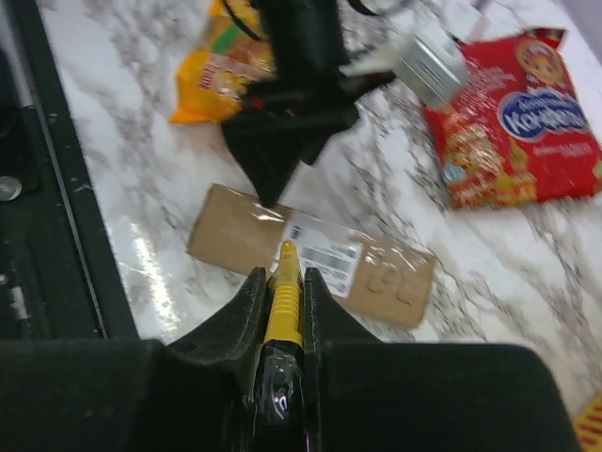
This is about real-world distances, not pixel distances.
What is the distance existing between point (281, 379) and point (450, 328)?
391 millimetres

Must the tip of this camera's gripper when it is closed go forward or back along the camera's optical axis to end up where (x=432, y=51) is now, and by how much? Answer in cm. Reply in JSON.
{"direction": "forward", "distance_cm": 6.5}

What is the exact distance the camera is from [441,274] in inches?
17.11

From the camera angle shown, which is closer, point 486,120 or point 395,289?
point 395,289

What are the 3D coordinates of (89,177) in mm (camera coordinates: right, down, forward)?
(-251, -59, 429)

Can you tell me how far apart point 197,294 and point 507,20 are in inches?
22.66

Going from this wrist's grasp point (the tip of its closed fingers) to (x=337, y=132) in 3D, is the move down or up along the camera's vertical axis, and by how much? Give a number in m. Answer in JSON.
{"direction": "up", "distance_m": 0.079}

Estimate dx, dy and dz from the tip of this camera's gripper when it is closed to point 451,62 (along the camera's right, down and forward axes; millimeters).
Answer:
(94, -117, 68)

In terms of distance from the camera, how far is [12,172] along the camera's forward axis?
16.44 inches

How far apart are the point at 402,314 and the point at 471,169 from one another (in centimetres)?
19.9

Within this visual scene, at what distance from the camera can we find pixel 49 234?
0.410 meters

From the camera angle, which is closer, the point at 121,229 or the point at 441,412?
the point at 441,412

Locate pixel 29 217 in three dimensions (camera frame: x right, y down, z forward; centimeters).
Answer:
(-31.0, -1.1, 41.2)

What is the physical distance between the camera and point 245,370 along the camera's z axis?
0.072 meters

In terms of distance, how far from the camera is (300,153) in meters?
0.256

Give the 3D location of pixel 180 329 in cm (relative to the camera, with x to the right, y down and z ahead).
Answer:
(-13.3, 10.9, 39.7)

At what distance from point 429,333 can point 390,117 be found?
27.2cm

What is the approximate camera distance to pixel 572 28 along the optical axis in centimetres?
54.2

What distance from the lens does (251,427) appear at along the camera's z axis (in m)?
0.081

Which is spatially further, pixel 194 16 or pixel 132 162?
pixel 194 16

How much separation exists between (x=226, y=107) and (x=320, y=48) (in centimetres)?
18.5

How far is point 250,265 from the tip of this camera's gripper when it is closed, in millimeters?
201

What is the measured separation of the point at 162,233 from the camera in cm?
42.0

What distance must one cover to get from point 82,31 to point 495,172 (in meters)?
0.545

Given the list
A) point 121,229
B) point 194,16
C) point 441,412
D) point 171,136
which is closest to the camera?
point 441,412

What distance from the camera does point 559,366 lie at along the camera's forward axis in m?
0.420

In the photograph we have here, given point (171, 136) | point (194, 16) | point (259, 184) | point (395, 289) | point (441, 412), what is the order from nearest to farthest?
point (441, 412), point (259, 184), point (395, 289), point (171, 136), point (194, 16)
